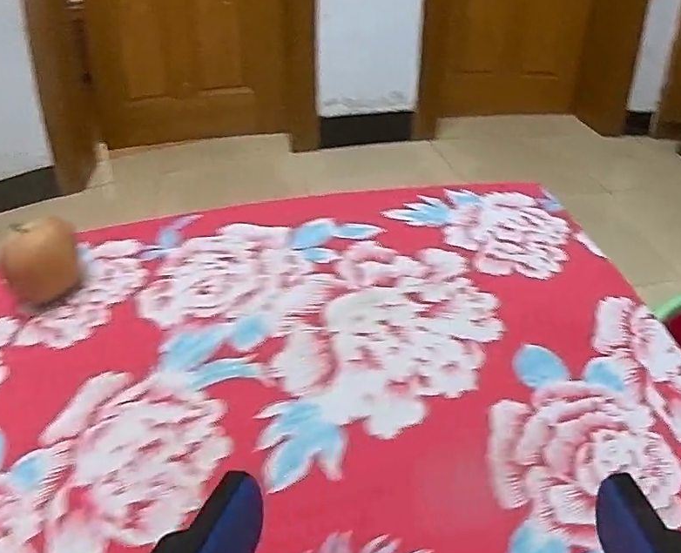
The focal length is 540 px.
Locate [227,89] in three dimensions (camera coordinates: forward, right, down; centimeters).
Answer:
(195.4, -45.1, -72.1)

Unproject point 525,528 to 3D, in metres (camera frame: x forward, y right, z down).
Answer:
(0.223, 0.085, 0.119)

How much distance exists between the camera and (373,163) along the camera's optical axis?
1823 millimetres

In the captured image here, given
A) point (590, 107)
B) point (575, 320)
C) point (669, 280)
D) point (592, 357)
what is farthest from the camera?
point (590, 107)

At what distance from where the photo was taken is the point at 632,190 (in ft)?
5.519

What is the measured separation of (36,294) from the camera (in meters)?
0.368

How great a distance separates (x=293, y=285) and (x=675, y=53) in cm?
231.4

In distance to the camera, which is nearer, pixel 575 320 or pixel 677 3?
pixel 575 320

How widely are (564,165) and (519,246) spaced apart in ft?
5.249

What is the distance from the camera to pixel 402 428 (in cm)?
27.8

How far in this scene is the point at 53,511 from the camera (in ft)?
0.789

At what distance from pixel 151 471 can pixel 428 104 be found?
6.107 ft

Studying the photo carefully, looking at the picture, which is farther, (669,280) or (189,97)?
(189,97)

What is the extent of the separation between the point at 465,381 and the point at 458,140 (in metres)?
1.816

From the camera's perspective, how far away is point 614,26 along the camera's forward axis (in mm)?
1897

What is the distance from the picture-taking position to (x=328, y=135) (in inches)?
75.29

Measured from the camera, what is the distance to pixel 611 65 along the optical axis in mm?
1980
